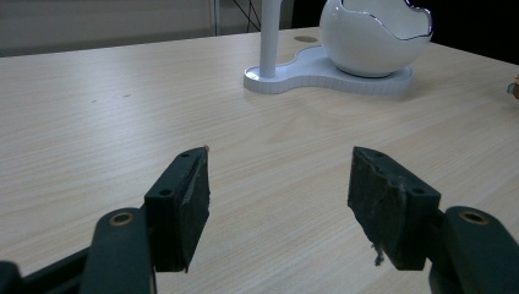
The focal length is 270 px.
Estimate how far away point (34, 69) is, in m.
0.348
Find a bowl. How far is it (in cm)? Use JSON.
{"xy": [375, 32], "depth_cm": 28.8}
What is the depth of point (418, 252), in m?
0.071
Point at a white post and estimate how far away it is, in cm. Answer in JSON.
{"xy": [266, 58], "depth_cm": 31.6}
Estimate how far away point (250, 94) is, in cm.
31.9
